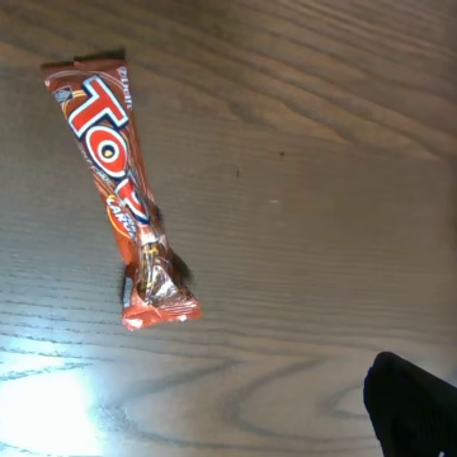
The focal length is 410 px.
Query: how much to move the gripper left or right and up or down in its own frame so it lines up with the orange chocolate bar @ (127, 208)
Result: The gripper should go 0.024 metres to the left and 0.025 metres down.
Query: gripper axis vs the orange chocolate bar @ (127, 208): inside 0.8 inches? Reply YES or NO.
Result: NO.
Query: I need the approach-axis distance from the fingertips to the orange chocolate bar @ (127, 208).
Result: The orange chocolate bar @ (127, 208): 0.156 metres.
